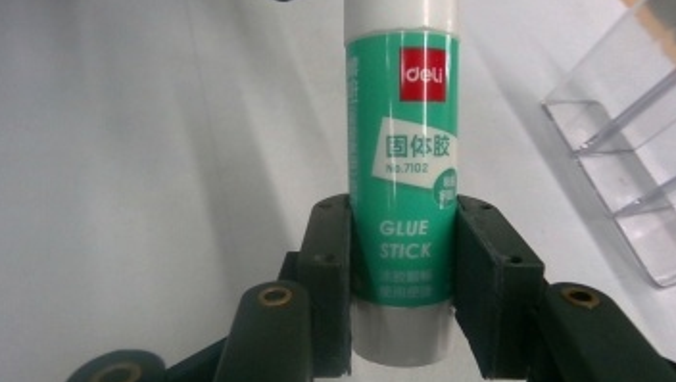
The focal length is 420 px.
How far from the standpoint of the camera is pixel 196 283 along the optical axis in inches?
5.68

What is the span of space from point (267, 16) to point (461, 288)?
0.19m

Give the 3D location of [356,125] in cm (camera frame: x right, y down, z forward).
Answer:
(0.4, -1.4, 9.1)

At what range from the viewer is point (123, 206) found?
5.97 inches

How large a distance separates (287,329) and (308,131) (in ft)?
0.46

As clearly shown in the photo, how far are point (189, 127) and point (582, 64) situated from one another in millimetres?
211

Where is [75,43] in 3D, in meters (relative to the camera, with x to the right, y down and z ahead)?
(-0.109, -0.062, 0.183)

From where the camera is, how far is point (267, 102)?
0.20 m

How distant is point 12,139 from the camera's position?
154mm

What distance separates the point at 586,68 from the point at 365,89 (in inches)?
7.81

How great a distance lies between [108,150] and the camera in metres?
0.16

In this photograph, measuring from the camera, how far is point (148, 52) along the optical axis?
0.629ft

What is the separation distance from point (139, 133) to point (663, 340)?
25.1 centimetres

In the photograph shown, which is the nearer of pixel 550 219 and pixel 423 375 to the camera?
pixel 423 375

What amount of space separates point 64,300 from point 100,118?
7.2 centimetres

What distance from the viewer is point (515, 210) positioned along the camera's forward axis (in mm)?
203

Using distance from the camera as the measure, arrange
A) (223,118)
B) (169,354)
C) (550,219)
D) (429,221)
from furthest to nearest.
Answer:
(550,219), (223,118), (169,354), (429,221)

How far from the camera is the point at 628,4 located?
383 mm

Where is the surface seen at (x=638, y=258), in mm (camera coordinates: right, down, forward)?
(158, 35, 207)

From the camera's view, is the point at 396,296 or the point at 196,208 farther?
the point at 196,208

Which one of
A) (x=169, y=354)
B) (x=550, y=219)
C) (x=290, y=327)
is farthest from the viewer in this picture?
(x=550, y=219)

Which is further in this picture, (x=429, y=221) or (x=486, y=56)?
(x=486, y=56)

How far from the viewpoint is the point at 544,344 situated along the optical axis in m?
0.07
